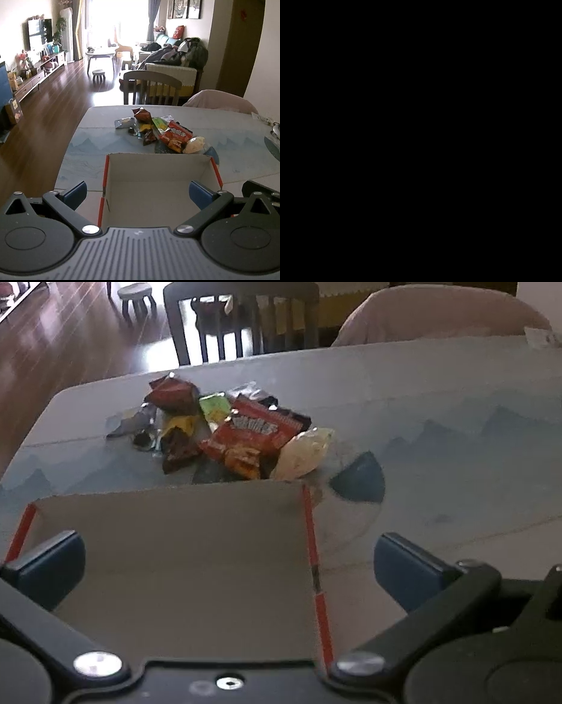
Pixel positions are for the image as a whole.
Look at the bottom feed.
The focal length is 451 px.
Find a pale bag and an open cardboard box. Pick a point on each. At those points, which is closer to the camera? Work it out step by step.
Pale bag: at (305, 452), depth ≈ 53.6 cm
Open cardboard box: at (181, 532), depth ≈ 43.8 cm
Comparison: 43.8 < 53.6
Closer: open cardboard box
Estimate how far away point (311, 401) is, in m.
0.685
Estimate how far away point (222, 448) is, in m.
0.567
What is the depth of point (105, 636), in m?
0.401
